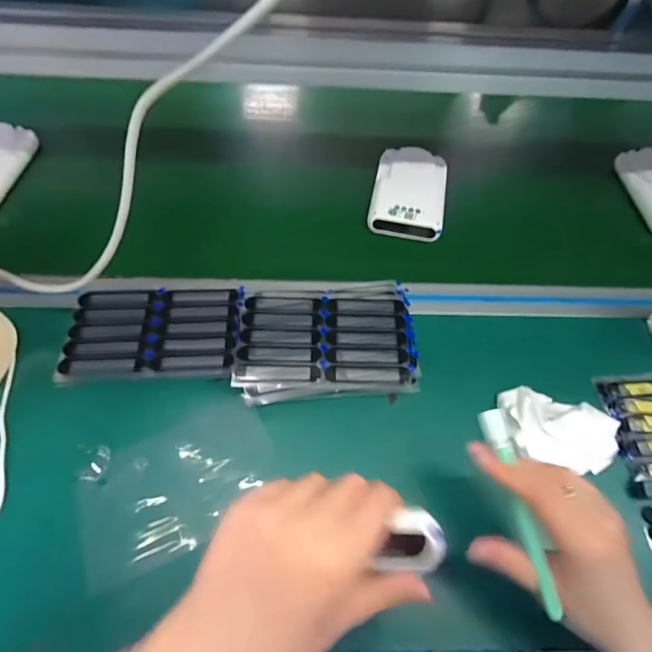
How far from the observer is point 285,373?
391 mm

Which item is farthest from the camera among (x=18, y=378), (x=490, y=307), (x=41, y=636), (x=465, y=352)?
(x=465, y=352)

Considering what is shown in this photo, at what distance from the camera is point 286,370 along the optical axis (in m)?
0.39

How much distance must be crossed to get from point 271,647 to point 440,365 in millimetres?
472

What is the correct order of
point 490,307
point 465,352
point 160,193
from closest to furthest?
point 490,307 < point 465,352 < point 160,193

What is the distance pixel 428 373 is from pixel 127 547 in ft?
1.41

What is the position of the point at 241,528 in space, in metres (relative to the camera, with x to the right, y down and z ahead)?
(-0.040, 0.097, 0.203)

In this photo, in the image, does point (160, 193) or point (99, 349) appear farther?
point (160, 193)

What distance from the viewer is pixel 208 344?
420 mm

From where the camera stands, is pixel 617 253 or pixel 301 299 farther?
pixel 617 253

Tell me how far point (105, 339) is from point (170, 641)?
298mm

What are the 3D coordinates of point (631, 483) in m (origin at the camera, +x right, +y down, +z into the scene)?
(0.280, 0.144, 0.367)

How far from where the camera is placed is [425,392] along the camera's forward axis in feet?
2.07

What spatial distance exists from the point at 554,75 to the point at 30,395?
0.58 metres

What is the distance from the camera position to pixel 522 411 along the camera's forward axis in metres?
0.40

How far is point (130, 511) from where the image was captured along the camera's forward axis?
0.38m

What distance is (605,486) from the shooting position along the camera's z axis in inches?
14.69

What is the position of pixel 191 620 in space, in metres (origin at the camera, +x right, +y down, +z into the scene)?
(-0.062, 0.136, 0.198)

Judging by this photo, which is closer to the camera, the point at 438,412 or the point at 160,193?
the point at 438,412

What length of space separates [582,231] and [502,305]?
1.015 feet

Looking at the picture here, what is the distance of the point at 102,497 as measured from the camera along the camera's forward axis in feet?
1.22

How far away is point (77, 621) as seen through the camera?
1.167 feet

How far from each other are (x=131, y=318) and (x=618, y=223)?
67.0 cm
